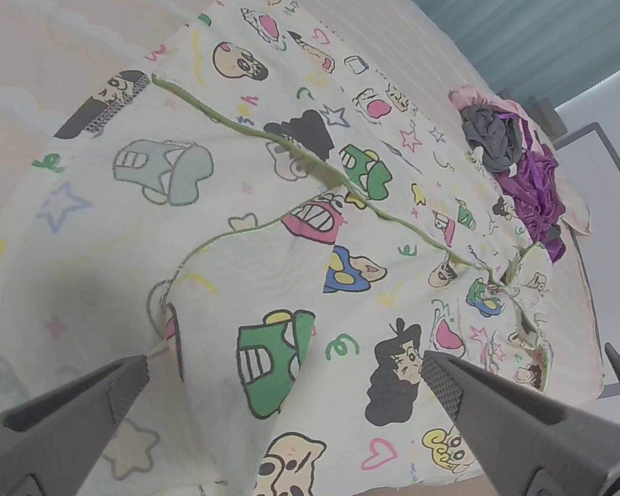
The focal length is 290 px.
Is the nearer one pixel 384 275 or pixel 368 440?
pixel 368 440

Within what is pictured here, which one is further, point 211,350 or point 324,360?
point 324,360

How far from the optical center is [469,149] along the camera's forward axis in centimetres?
46.6

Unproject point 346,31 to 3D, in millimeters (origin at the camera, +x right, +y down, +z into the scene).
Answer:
(55, -292, 328)

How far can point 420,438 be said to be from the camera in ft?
0.54

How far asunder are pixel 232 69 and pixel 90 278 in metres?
0.15

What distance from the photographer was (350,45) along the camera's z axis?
0.31 meters

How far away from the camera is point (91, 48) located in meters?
0.12

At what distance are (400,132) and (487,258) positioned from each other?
17.2 cm

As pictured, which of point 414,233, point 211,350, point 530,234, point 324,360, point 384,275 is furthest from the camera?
point 530,234

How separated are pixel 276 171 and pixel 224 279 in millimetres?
71

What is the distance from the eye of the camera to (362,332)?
6.15 inches

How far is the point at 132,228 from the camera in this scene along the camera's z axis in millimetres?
100

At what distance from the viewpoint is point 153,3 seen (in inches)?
6.06

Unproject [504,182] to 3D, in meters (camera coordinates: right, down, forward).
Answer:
(0.398, -0.125, 0.519)

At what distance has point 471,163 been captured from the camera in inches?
14.38

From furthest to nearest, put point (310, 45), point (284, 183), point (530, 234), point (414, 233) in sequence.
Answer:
point (530, 234), point (310, 45), point (414, 233), point (284, 183)

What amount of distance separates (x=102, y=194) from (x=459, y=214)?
321 millimetres

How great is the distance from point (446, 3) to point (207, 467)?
1.89 metres

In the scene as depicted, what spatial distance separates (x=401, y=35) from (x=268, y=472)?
0.70 metres

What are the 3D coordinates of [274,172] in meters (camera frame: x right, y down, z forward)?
(-0.020, -0.042, 0.156)

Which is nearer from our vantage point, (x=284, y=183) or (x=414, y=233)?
(x=284, y=183)

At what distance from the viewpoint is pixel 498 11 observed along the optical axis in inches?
43.45
